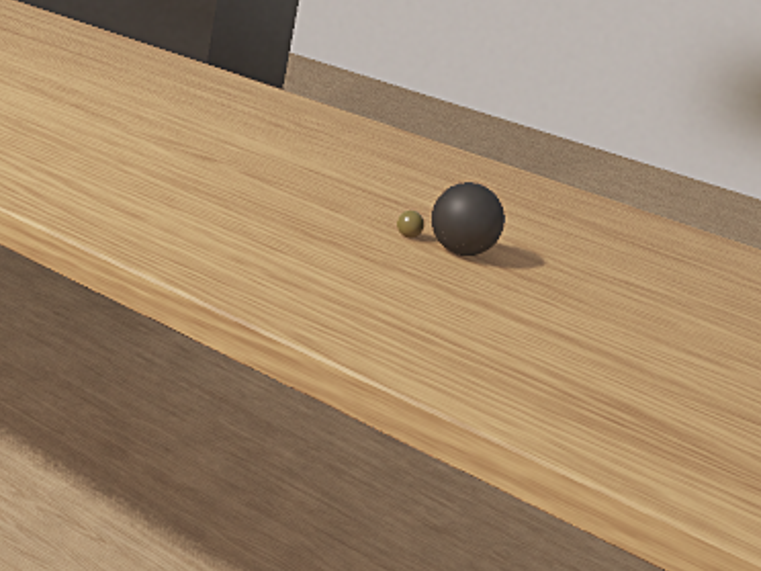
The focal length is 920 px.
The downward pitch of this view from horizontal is 21°.
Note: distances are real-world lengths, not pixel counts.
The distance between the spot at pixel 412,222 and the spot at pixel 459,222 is 5 centimeters.
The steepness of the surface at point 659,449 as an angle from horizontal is 0°.
